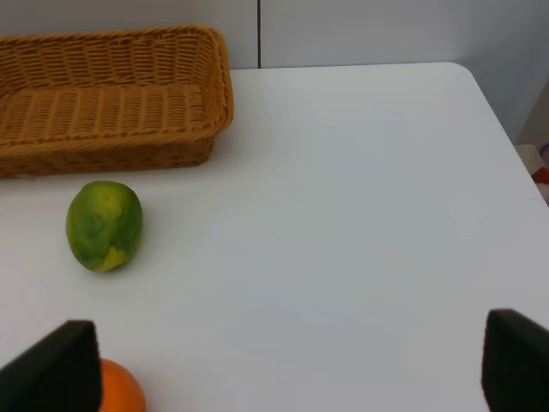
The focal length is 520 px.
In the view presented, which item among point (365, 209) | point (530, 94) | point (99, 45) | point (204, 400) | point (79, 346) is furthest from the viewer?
point (530, 94)

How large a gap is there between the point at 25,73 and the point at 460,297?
521mm

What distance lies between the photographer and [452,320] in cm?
42.4

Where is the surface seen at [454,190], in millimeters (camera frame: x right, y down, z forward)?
(176, -16, 522)

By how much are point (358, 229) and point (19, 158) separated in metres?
0.32

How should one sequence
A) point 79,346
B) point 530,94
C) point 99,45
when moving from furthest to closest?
point 530,94, point 99,45, point 79,346

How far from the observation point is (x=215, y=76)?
555 mm

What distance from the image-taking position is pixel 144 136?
0.48 metres

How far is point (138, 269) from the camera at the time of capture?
45.3 centimetres

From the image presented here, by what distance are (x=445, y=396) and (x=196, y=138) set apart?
0.30m

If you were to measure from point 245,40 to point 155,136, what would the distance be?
0.21 m

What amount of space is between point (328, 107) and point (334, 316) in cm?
27.6

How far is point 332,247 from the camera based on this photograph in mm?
472

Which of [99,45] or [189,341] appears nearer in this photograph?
[189,341]

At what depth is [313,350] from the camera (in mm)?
405

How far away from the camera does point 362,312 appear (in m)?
0.43

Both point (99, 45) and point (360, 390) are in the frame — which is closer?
point (360, 390)

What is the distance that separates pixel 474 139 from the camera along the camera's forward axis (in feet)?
1.89

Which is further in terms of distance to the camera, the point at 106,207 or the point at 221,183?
the point at 221,183

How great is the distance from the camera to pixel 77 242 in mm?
417

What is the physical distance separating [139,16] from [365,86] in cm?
27.5

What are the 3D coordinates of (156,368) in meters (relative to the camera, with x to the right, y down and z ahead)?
(-0.090, 0.121, 0.393)

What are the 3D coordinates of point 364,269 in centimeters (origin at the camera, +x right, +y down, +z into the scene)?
(7.7, 5.5, 45.6)
